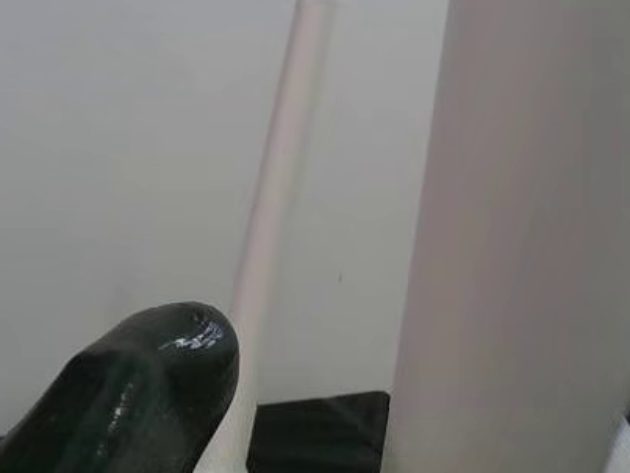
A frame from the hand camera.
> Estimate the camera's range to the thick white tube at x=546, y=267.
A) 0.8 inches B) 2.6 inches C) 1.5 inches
B
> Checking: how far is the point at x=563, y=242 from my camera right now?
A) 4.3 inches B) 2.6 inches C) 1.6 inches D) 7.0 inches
B
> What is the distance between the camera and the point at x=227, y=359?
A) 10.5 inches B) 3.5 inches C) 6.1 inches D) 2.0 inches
B
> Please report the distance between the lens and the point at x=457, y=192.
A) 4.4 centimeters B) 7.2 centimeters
B
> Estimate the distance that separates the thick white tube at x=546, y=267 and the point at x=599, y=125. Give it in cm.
1.5 centimeters
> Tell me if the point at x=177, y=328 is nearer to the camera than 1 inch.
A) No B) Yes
A
